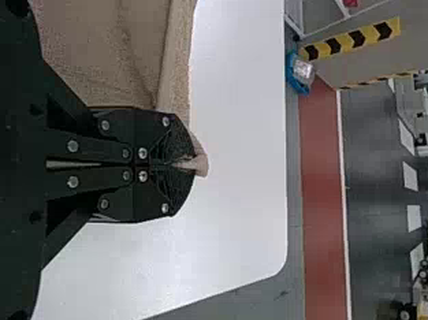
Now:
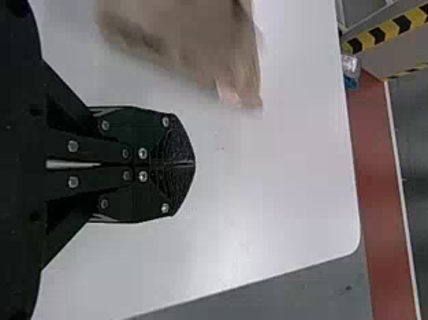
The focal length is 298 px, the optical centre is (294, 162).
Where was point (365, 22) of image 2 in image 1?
[323, 31]
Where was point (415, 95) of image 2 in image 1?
[364, 106]
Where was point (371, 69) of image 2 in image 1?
[325, 77]
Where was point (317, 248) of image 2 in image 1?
[238, 267]
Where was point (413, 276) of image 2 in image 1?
[348, 281]
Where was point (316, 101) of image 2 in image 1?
[253, 112]
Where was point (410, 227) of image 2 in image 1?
[349, 233]
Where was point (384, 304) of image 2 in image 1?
[318, 307]
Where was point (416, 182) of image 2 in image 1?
[358, 190]
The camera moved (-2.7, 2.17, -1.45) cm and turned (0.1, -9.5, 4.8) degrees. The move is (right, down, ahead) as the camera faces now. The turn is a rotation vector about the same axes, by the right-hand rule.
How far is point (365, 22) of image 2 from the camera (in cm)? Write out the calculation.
Same point in image 1: (323, 31)
Lens distortion: small
Corrected for the turn = (323, 31) rotated by (-0.1, 9.5, -4.8) degrees = (363, 24)
Parallax in x = 363 - 365 = -2 px, too small to triangulate
Estimated depth ≈ 220.7 cm
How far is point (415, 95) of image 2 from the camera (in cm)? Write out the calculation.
Same point in image 1: (364, 106)
Lens distortion: small
Corrected for the turn = (364, 106) rotated by (-0.1, 9.5, -4.8) degrees = (413, 95)
Parallax in x = 413 - 415 = -2 px, too small to triangulate
Estimated depth ≈ 396.3 cm
